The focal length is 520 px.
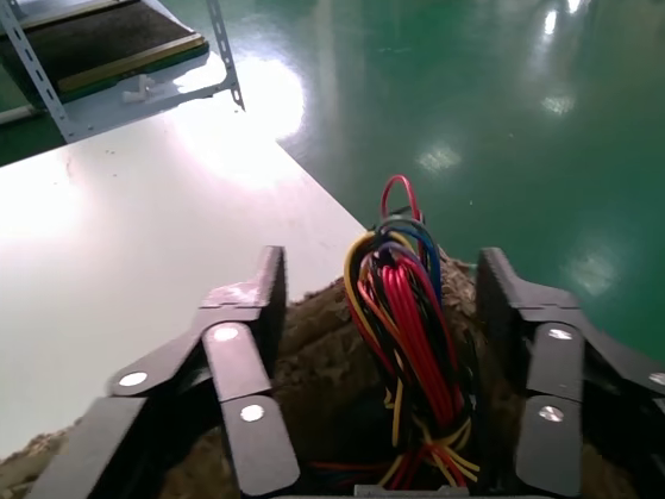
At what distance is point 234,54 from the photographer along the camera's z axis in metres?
2.825

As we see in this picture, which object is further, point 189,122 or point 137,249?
point 189,122

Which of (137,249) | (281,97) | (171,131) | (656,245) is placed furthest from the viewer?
(281,97)

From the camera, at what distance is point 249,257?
60.8 cm

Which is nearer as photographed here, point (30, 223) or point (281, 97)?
point (30, 223)

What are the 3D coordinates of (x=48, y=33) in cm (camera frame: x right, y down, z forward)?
(-92.5, -70.2, 171.1)

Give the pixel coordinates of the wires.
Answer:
(409, 317)

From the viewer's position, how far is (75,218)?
2.230 feet

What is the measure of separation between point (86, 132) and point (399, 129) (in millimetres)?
1186

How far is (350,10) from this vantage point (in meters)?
3.055

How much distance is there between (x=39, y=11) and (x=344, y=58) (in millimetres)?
1327

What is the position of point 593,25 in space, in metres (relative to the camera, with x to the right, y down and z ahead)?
(1.316, -1.130, 2.562)

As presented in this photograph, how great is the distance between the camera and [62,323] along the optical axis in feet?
1.851

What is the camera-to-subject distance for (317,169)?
1.985 metres

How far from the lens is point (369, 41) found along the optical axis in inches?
107.40

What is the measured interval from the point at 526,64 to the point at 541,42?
0.804 ft

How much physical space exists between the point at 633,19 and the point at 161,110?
94.93 inches

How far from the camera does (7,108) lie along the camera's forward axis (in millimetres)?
2224
